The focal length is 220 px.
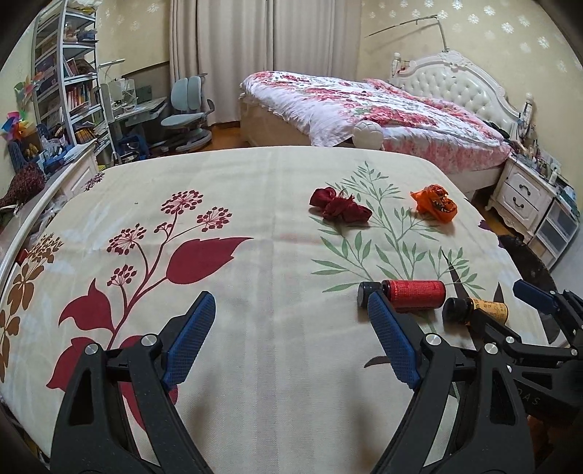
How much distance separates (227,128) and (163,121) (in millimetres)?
894

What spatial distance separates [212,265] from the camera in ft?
0.61

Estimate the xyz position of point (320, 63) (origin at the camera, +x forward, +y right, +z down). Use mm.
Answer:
(2328, 372, -2276)

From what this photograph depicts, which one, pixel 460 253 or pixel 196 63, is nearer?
pixel 460 253

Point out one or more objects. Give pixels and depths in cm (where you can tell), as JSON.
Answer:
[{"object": "flower-print bed cover", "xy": [254, 204], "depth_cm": 25.3}, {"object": "orange crumpled wrapper", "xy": [435, 202], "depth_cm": 22.6}, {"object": "red bottle", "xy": [411, 294], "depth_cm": 14.2}, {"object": "yellow bottle", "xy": [488, 309]}, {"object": "white bedside cabinet", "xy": [525, 193]}, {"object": "bookshelf", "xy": [69, 73]}]

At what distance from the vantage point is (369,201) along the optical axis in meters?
0.26

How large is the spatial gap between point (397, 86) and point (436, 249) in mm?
3033

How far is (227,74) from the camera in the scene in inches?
81.44

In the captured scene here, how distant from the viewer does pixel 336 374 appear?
122mm

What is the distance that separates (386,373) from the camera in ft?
0.39

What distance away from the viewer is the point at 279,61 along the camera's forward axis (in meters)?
2.16

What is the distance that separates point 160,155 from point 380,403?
250.0 cm

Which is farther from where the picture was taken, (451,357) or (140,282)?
(140,282)

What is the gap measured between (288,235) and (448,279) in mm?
164

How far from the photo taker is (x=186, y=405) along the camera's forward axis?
0.10 m

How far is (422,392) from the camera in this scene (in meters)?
0.05

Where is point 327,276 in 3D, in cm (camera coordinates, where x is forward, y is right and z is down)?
(18.1, 2.9, 3.4)

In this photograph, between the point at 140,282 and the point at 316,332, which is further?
the point at 140,282
